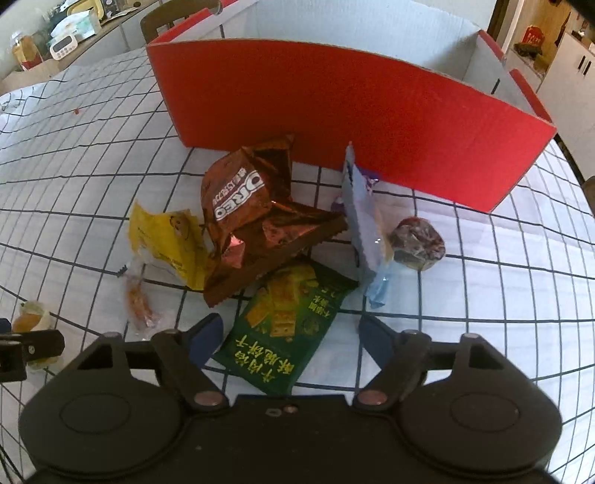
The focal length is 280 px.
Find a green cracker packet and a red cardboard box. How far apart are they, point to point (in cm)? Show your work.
Green cracker packet: at (283, 323), depth ≈ 14.9 cm
Red cardboard box: at (404, 79), depth ≈ 11.7 cm
Gap across the image ≈ 14.5 cm
Depth gap = 14.9 − 11.7 = 3.2 cm
Straight-line distance = √(gap across the image² + depth gap²) = √(14.5² + 3.2²) = 14.8 cm
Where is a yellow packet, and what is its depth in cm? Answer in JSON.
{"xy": [170, 237], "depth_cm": 15.0}
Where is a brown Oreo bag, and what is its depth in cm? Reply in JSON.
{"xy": [257, 227], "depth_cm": 14.1}
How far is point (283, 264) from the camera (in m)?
0.164
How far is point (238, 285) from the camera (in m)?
0.151
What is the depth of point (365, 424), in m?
0.048
